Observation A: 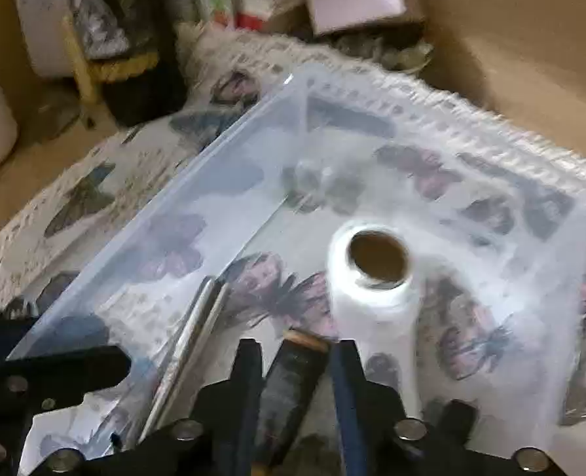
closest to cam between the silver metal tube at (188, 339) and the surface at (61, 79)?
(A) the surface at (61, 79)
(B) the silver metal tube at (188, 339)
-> B
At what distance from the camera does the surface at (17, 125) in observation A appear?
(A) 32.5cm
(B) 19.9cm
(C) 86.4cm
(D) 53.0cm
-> A
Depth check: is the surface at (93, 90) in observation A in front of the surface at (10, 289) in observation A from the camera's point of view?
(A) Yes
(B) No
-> B
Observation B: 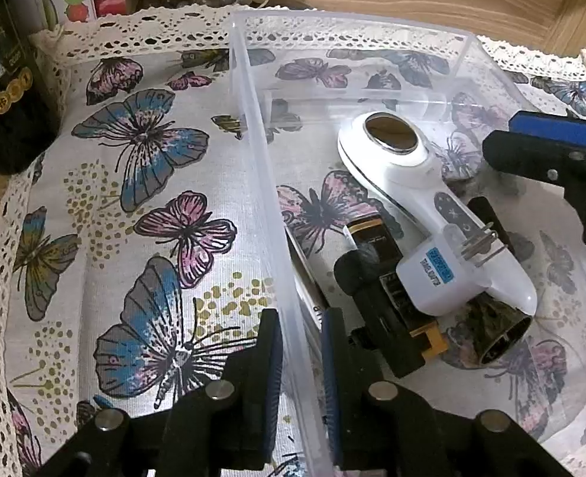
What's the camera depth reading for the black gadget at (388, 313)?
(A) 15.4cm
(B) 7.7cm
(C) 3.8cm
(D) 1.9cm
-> A
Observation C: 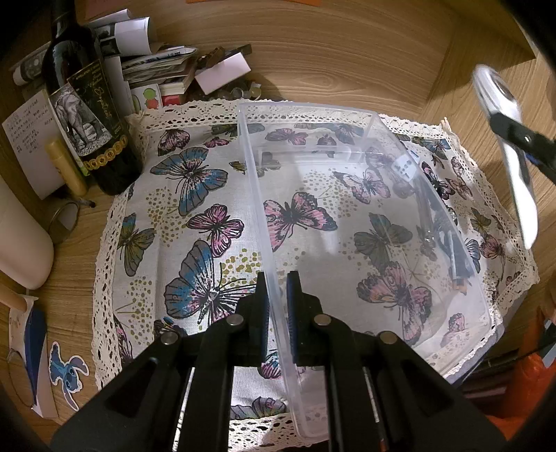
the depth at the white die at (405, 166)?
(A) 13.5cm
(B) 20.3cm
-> B
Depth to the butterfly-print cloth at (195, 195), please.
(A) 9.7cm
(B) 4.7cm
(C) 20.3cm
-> C
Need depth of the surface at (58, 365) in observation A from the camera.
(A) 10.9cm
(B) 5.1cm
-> A
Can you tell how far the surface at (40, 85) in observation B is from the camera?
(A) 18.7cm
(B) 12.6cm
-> A
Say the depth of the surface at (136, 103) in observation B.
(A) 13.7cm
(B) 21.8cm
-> B
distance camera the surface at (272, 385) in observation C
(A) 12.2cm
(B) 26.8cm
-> A
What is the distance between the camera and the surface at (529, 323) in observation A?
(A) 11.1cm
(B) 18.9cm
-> B
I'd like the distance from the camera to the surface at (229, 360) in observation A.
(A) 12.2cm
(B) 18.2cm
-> B
